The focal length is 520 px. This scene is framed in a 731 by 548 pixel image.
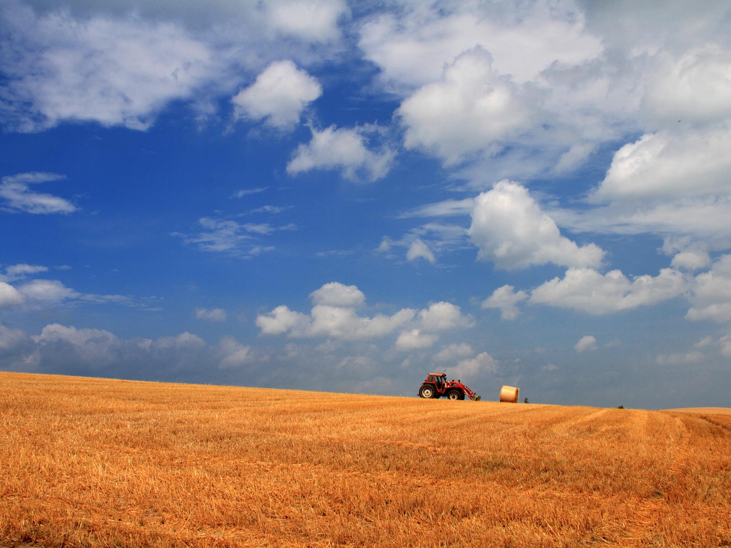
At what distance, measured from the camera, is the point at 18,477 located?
891 centimetres

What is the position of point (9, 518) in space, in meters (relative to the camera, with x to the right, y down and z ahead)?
(-4.74, 3.25, 6.93)

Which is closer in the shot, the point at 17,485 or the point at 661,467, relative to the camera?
the point at 17,485

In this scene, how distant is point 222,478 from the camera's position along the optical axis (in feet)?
30.1

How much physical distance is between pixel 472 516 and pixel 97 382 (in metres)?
40.7

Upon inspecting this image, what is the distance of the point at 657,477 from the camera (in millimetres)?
10273

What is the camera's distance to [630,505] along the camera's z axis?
8.24m

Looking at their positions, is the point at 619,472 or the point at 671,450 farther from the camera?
the point at 671,450

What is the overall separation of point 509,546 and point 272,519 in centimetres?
321

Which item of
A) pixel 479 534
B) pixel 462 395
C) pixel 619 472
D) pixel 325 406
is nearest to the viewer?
pixel 479 534

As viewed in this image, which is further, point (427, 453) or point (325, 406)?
point (325, 406)

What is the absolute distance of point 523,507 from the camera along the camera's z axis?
25.7 ft

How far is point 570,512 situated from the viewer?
25.0 feet

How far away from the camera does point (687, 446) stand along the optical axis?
15367mm

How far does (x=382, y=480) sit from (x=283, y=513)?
2.49m

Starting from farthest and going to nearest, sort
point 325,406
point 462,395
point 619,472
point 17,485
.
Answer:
point 462,395 → point 325,406 → point 619,472 → point 17,485

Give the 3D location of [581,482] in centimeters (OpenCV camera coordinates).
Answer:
(400, 387, 962)

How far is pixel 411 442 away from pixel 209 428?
6112 millimetres

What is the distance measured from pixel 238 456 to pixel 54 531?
490 cm

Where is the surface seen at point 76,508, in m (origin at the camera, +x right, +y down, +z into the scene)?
(-4.25, 3.45, 7.65)

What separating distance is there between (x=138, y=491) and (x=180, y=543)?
97.0 inches

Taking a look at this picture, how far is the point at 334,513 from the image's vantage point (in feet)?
24.6

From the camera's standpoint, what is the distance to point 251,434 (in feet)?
47.3
